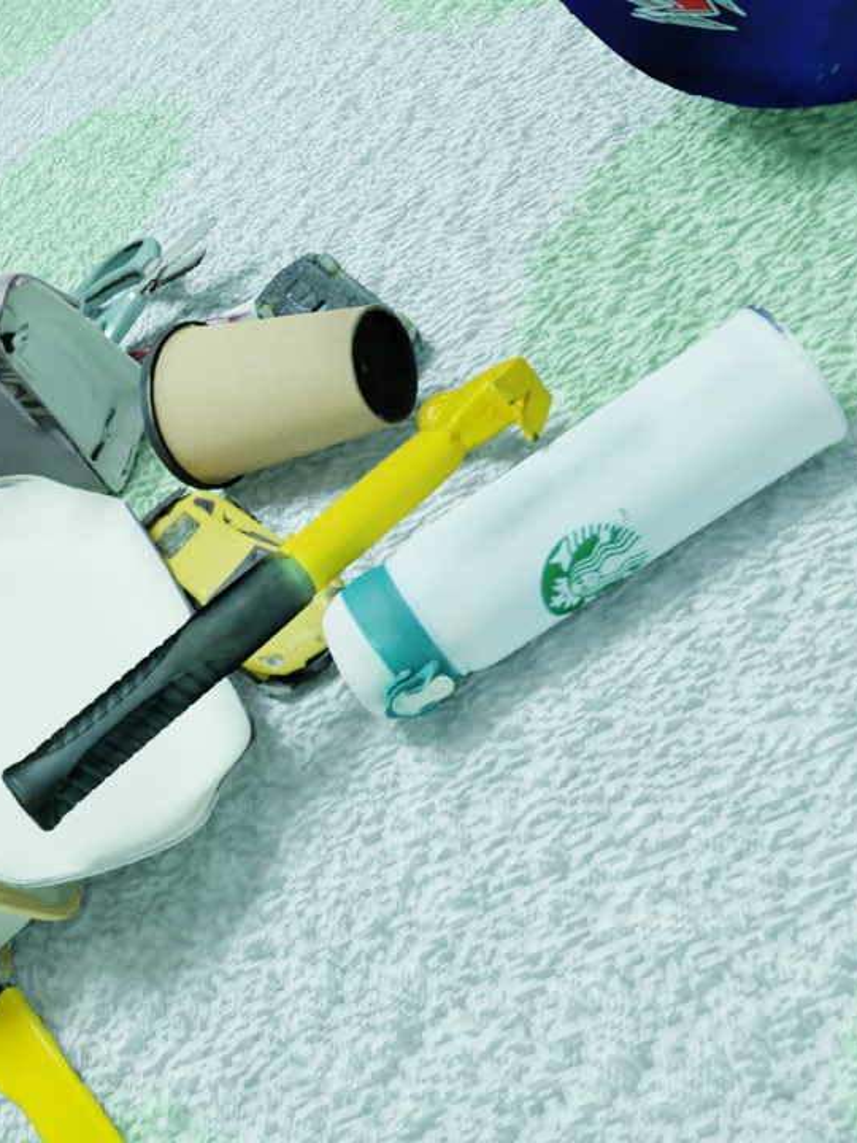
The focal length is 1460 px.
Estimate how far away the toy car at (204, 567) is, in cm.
72.8
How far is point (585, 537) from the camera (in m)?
0.574
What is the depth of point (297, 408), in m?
0.713
